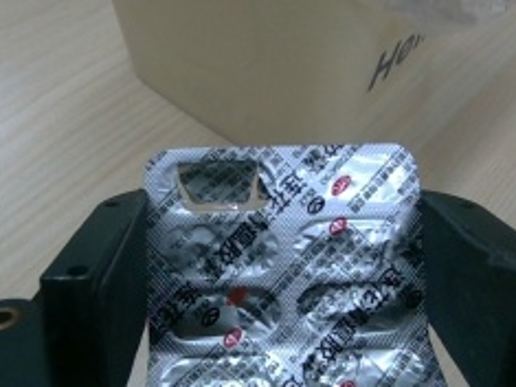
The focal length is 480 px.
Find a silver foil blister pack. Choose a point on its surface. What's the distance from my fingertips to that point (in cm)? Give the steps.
Where the fingertips would meet: pixel (288, 225), depth ≈ 11.4 cm
Silver foil blister pack: pixel (295, 372), depth ≈ 8.7 cm
Ahead = object depth - fingertip depth = 8.7 - 11.4 = -2.7 cm
Right of the fingertips ≈ -0.1 cm
Down from the fingertips ≈ 2.5 cm
Total distance = sqrt(ahead^2 + right^2 + down^2) = sqrt((-2.7)^2 + (-0.1)^2 + 2.5^2) = 3.7 cm
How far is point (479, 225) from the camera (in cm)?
8.5
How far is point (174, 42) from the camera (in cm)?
22.3
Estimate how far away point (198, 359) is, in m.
0.089
